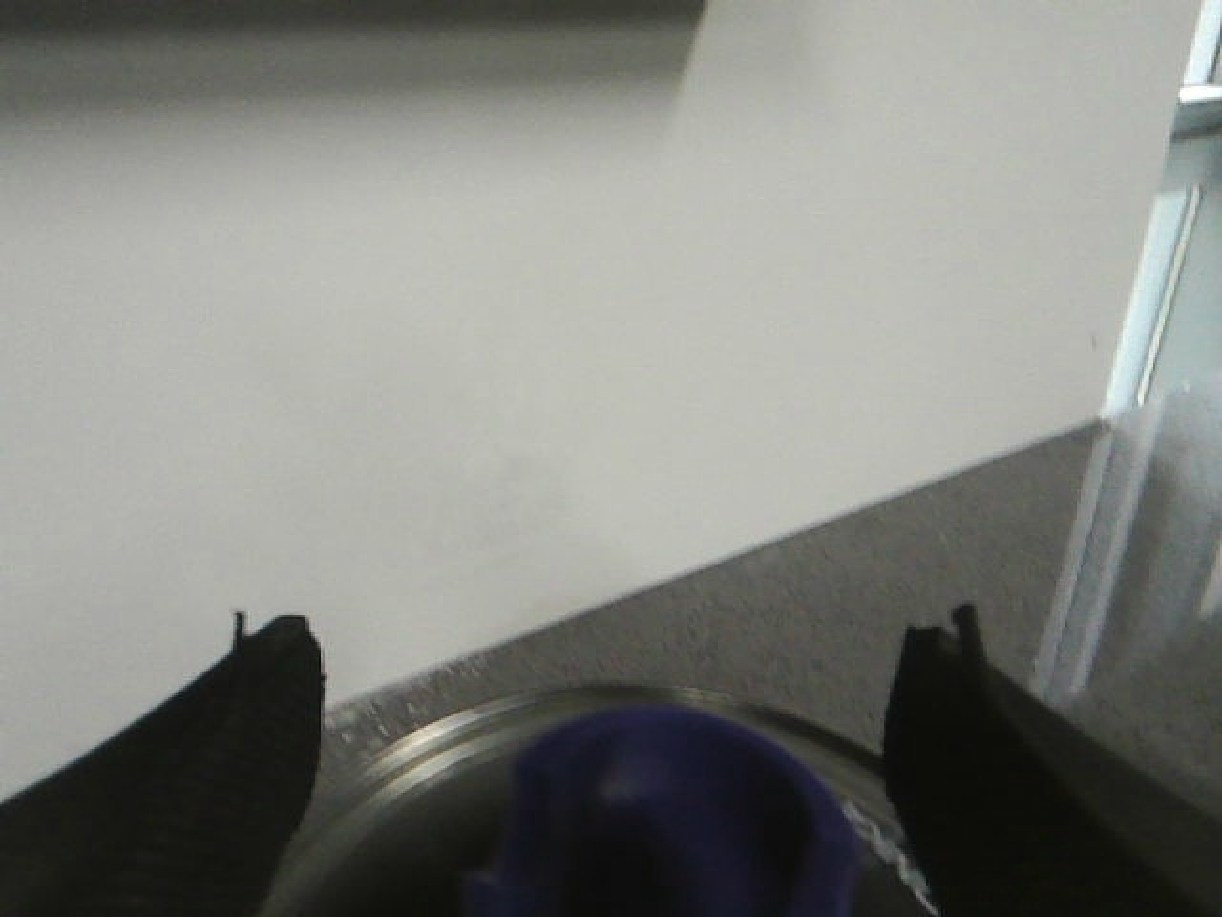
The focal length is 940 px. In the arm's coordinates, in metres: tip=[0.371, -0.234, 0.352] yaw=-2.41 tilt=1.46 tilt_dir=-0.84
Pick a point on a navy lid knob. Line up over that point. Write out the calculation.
Navy lid knob: pixel (659, 814)
Spot straight below the gripper: below the picture
Error right in the picture ≈ 0.011 m
Error up in the picture ≈ 0.025 m
Picture right, in the arm's axes = (cos(yaw), sin(yaw)) = (cos(-2.41), sin(-2.41)) = (-0.744, -0.668)
Picture up, in the arm's axes = (-sin(yaw), cos(yaw)) = (0.668, -0.744)
Move = error right × picture right + error up × picture up = 0.011 × (-0.744, -0.668) + 0.025 × (0.668, -0.744) = (0.009, -0.026) m
Target = tip + move = (0.371, -0.234) + (0.009, -0.026) = (0.380, -0.260) m
Length of the move = √(0.009² + (-0.026)²) = 0.028 m
Already lined up (within 0.02 m)? 0.028 ≥ 0.02, so no
